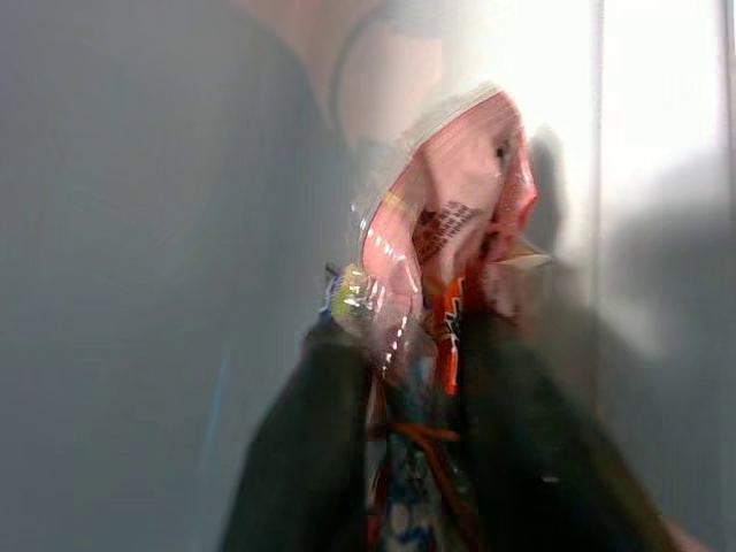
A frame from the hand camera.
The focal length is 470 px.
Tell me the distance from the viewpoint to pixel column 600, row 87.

~4.7 inches.

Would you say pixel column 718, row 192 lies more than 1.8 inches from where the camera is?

Yes.

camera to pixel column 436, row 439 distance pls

~2.8 inches.

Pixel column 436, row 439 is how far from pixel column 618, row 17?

~4.7 inches.

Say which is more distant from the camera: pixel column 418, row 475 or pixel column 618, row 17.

Pixel column 618, row 17.

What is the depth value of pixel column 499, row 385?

~2.6 inches.

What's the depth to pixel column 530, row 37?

~5.5 inches.

